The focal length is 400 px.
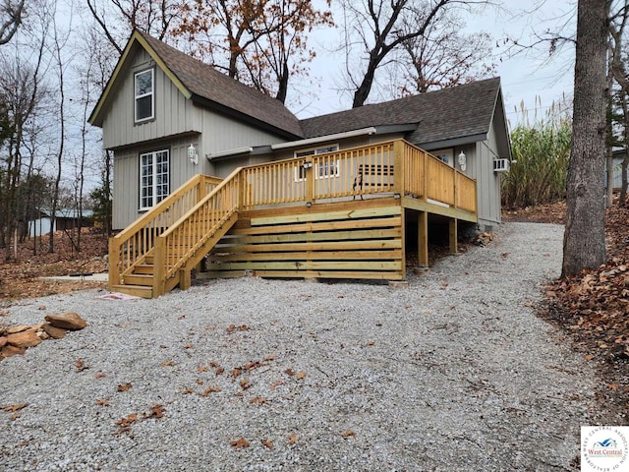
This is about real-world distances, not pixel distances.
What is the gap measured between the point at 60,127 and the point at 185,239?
46.6ft

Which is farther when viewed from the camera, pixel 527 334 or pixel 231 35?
pixel 231 35

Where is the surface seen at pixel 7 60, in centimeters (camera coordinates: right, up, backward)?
(-1210, 691, -1568)

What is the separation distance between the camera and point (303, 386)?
3.21 metres

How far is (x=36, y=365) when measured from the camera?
3752 millimetres

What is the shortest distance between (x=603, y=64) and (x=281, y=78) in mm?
18445

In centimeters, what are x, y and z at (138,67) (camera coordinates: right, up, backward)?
(-542, 518, -1223)

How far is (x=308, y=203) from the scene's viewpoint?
7.49 m

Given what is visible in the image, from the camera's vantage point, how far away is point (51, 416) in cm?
289

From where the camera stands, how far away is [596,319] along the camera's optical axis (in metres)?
4.18

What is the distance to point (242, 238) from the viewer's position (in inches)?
329

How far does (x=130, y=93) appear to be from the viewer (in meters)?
12.4

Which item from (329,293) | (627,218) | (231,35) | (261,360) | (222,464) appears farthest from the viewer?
(231,35)

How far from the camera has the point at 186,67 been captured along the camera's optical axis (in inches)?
475

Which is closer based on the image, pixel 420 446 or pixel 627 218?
pixel 420 446

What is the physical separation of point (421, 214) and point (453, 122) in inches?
202

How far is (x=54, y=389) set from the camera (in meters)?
3.29

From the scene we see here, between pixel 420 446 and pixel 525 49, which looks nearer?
pixel 420 446

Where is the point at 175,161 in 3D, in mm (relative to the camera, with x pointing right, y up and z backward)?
(-4040, 2156, -11562)

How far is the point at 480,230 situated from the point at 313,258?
578 centimetres

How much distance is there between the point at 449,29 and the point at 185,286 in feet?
68.0

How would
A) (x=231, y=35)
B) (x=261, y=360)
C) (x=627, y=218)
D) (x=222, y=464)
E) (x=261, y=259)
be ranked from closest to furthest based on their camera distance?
(x=222, y=464) < (x=261, y=360) < (x=261, y=259) < (x=627, y=218) < (x=231, y=35)

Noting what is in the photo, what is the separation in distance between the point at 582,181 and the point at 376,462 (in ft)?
17.4
